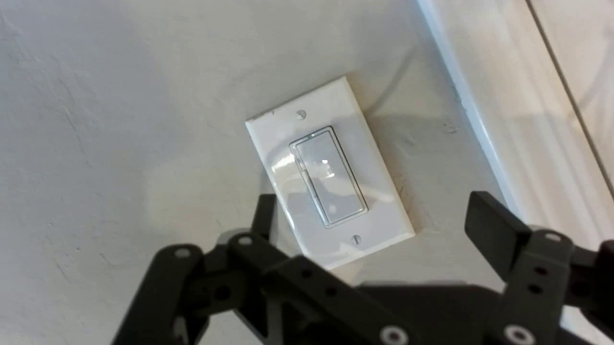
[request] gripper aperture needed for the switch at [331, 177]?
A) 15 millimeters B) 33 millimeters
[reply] B
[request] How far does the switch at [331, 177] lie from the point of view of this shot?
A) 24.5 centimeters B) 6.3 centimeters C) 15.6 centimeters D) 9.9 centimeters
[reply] A
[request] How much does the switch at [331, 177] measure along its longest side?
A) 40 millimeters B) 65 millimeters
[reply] B
